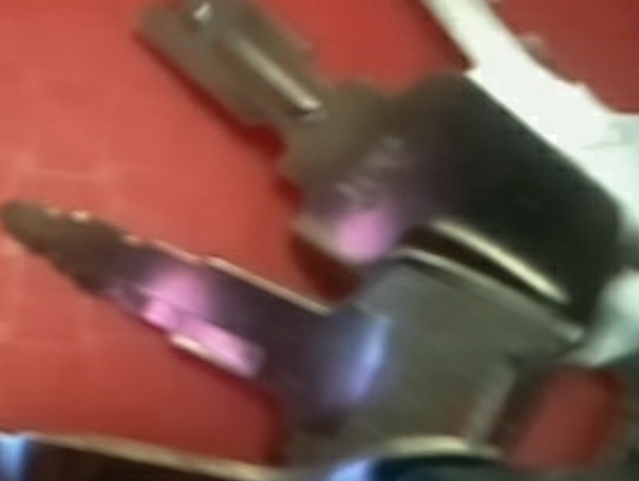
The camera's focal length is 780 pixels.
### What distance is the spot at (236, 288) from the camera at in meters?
around 0.075 m

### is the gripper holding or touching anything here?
I can't clearly make out a gripper in this view, so I can't tell whether it's holding anything.

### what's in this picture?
A blurry close-up of shiny metal keys with dark heads on a red surface, with something white behind them.

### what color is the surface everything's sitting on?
Red

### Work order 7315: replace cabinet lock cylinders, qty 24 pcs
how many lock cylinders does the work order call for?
It calls for 24 pcs.

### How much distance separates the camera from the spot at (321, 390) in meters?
around 0.074 m

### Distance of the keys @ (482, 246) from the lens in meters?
around 0.078 m

